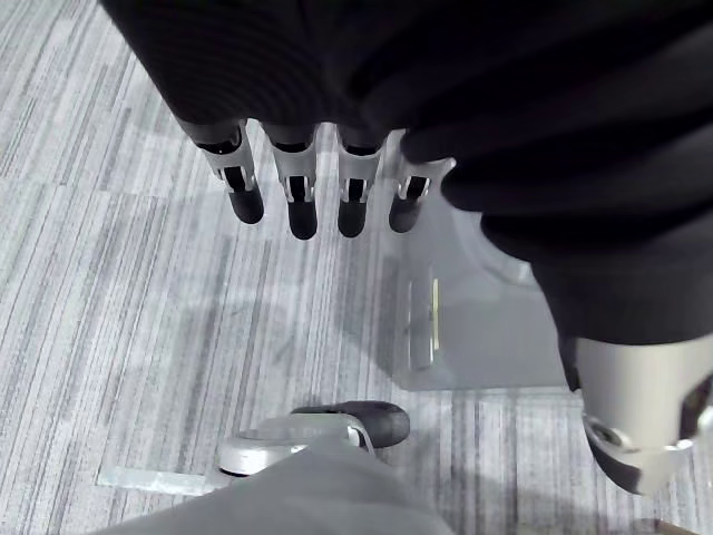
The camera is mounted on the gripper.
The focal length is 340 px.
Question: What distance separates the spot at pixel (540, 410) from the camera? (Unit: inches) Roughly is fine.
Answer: 20 inches

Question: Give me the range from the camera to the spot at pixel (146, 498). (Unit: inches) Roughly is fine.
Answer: 18 inches

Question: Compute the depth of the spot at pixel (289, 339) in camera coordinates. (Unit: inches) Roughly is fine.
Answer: 21 inches

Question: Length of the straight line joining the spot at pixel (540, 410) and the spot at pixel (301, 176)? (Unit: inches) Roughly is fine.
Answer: 21 inches

